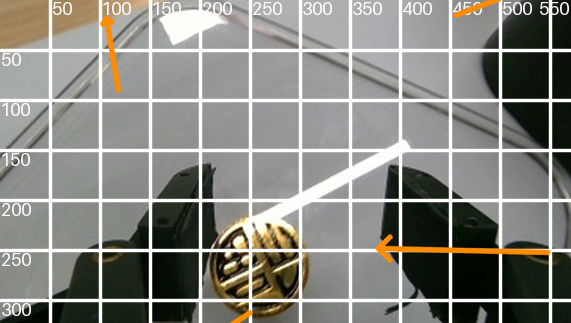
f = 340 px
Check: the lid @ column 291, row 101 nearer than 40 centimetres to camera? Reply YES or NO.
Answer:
YES.
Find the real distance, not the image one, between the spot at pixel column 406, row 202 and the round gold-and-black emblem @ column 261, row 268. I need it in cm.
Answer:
Approx. 5.1 centimetres.
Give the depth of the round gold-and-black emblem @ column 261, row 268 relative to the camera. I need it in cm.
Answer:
Approx. 11.1 centimetres.
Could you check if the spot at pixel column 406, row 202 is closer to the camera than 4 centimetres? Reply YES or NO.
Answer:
NO.
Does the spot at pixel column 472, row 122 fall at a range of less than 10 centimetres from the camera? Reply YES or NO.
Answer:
NO.
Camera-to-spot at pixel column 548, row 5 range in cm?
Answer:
Approx. 16.2 centimetres.
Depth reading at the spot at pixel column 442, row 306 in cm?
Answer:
Approx. 7.3 centimetres.
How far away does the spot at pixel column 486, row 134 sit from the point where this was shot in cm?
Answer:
Approx. 18.5 centimetres.
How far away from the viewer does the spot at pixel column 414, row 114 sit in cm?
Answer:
Approx. 18.6 centimetres.
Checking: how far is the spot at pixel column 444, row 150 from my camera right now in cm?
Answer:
Approx. 17.8 centimetres.
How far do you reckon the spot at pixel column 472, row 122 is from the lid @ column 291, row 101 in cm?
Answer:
Approx. 9.8 centimetres.
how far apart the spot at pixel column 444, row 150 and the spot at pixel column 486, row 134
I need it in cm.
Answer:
Approx. 2.7 centimetres.
